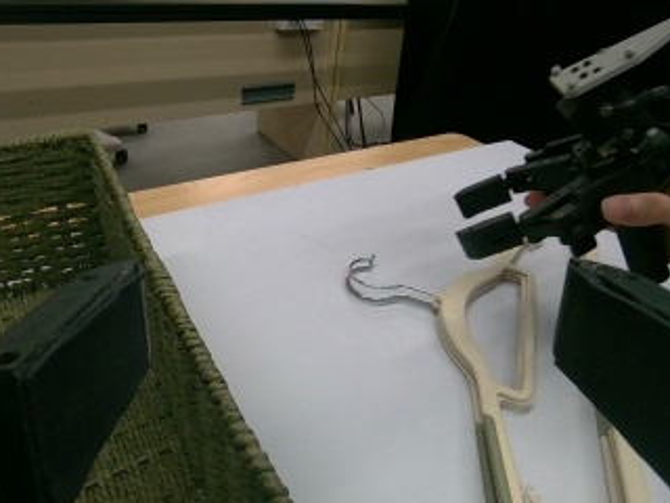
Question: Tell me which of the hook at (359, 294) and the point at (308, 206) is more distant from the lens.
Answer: The point at (308, 206).

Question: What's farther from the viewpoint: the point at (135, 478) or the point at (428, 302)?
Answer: Looks like the point at (428, 302).

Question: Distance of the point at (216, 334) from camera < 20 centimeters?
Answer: nope

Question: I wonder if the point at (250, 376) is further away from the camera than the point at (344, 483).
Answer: yep

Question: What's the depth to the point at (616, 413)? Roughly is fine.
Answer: Approximately 8 centimeters.

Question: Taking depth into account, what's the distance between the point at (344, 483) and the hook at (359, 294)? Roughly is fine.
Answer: Estimated: 16 centimeters.

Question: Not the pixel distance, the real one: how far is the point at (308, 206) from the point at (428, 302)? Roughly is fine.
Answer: ~18 centimeters

